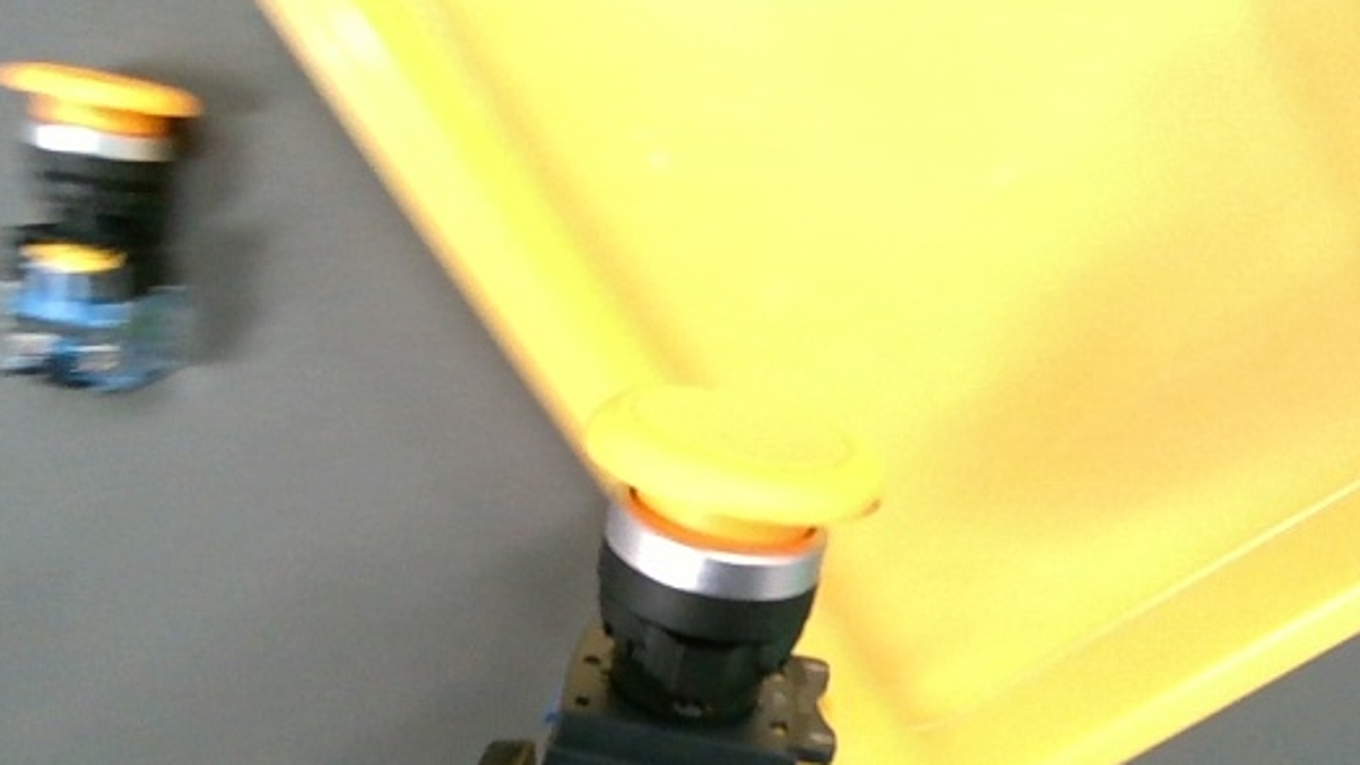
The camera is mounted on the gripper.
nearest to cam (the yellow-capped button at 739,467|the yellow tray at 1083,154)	yellow-capped button
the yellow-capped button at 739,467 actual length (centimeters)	3.8
